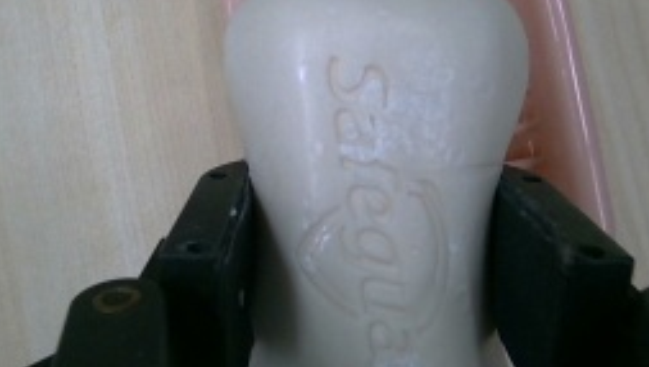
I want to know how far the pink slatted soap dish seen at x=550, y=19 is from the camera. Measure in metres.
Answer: That's 0.141 m.
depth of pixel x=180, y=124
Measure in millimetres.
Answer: The depth is 170 mm.
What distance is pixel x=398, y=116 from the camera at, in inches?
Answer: Roughly 2.9 in from the viewpoint.
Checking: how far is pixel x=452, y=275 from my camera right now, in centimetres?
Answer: I'd say 7.7 cm.
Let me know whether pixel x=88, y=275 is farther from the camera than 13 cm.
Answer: yes
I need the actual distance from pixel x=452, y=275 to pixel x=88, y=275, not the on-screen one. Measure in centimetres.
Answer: It's about 12.8 cm.
